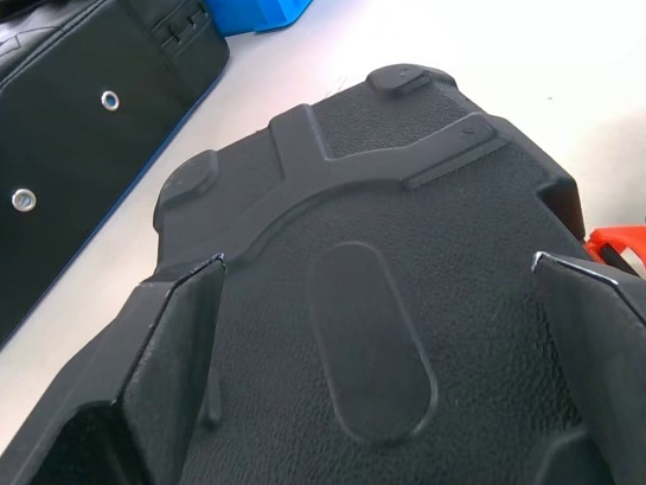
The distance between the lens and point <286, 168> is 16.8cm.
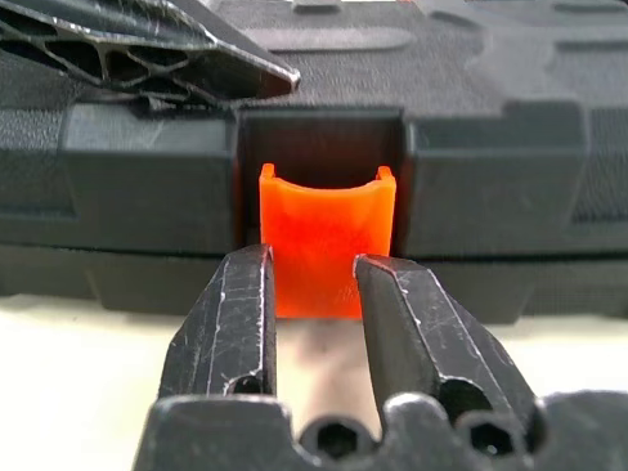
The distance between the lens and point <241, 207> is 11.4cm.
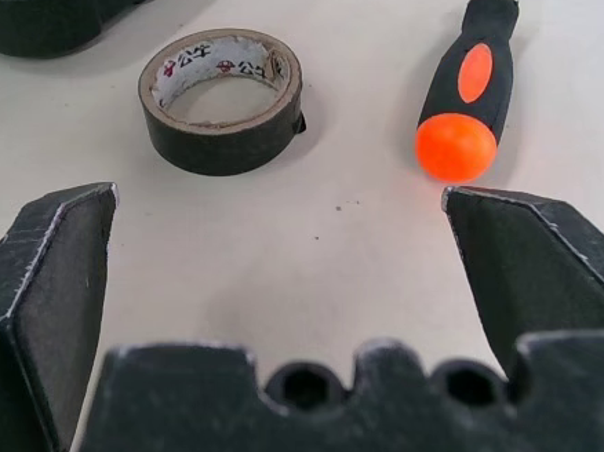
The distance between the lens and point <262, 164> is 17.1cm.
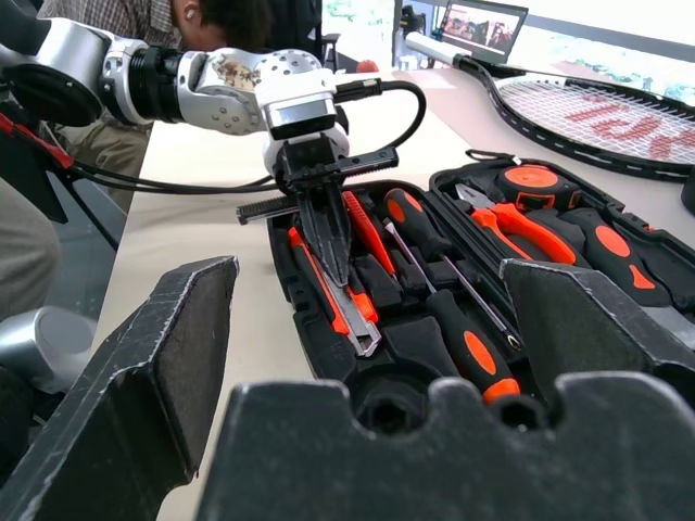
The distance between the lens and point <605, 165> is 46.7cm.
